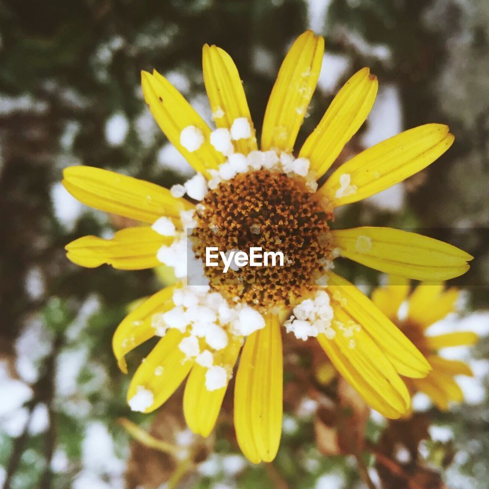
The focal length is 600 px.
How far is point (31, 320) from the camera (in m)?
0.101
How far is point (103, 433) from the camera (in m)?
0.100
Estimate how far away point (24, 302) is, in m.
0.101
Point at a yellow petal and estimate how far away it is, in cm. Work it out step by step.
Position in the image: (260, 394)
Opposite edges: (256, 463), (265, 316)
Apparent size = √((265 − 256)² + (463 − 316)²) = 147 px
Actual size ≈ 2.0 cm
Distance = focal length × actual size / apparent size = 600 × 2.0 / 147 = 8.2 cm
